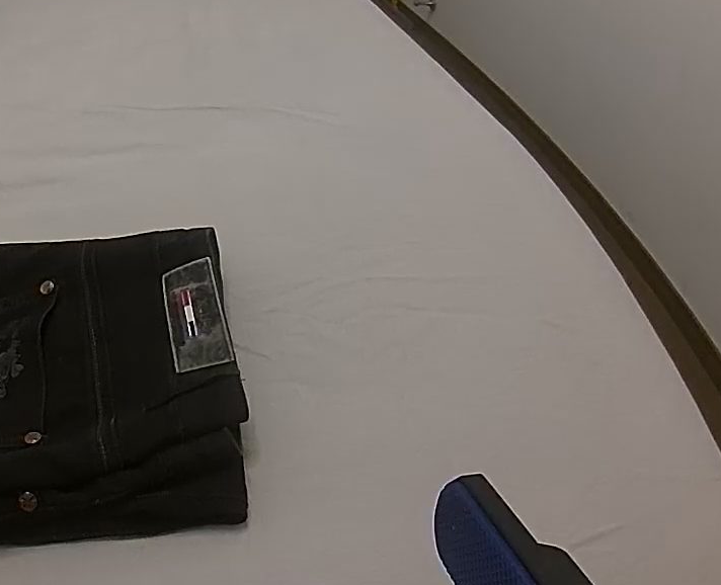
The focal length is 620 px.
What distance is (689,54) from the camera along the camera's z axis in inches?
48.53

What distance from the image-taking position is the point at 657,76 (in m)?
1.35

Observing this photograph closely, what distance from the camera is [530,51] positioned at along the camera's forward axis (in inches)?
72.26

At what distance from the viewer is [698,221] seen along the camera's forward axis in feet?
4.39

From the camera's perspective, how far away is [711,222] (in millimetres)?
1296

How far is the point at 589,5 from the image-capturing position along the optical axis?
150.6 cm

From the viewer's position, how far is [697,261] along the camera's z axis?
1.37 metres

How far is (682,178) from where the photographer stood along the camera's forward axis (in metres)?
1.36

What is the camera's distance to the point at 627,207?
158.6 centimetres
